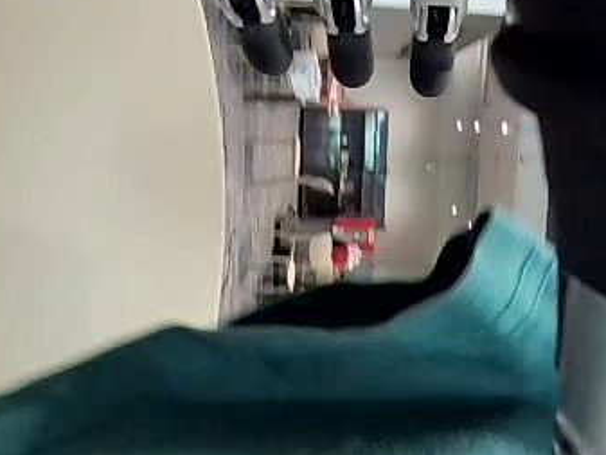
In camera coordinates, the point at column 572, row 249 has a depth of 7 cm.
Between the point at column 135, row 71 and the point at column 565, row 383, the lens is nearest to the point at column 565, row 383.
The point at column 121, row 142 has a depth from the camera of 40 cm.
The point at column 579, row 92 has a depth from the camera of 5 cm.
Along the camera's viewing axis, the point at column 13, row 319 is 41 cm out.
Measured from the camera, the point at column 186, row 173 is 42 cm away.
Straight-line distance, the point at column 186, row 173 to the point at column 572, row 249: 37 cm.
